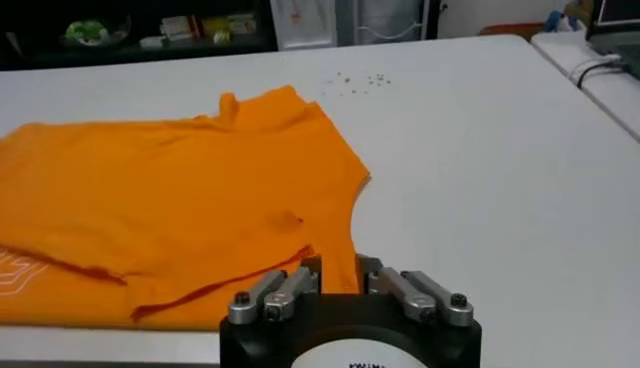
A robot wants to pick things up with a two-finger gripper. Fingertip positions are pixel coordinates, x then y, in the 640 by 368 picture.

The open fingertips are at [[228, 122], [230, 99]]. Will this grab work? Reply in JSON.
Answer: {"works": false, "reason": "slips"}

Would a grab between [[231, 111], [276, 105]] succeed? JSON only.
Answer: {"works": false, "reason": "finger_hits_object"}

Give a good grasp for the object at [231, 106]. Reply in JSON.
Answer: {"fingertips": [[208, 109], [251, 110]]}

